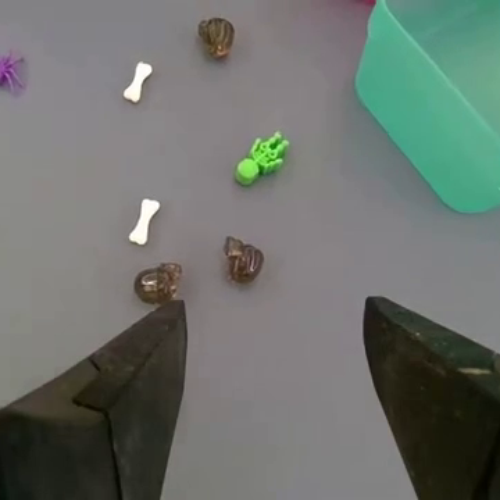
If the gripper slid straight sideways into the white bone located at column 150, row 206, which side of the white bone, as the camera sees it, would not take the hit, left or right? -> left
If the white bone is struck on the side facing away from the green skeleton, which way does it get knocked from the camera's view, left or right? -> right
